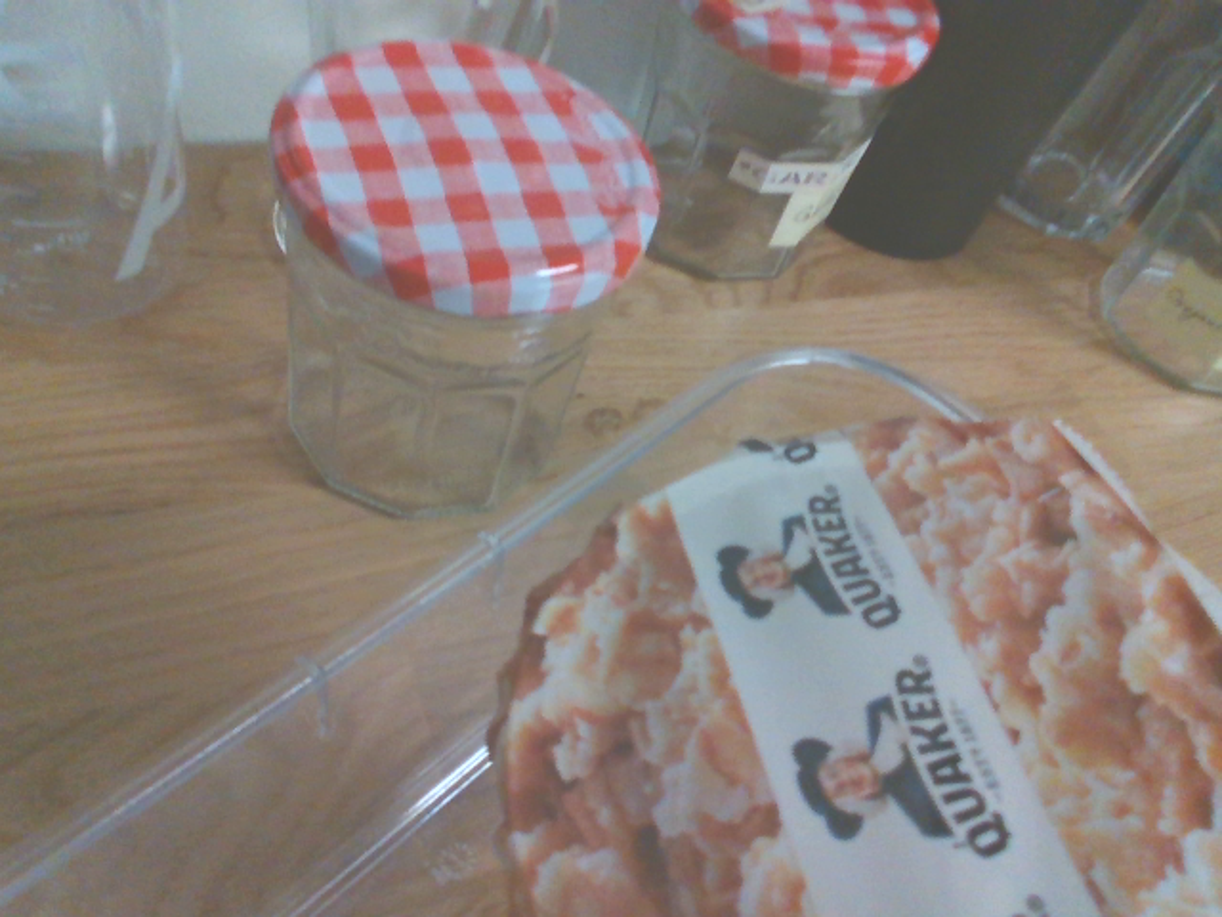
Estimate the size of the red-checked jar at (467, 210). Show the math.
Actual size: about 11.8 cm
Edges: (456, 41), (488, 508)
Size in the image = sqrt((488 - 456)^2 + (508 - 41)^2) = 468 px
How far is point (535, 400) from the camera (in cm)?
28.4
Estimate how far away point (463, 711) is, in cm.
28.1
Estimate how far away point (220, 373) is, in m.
0.324
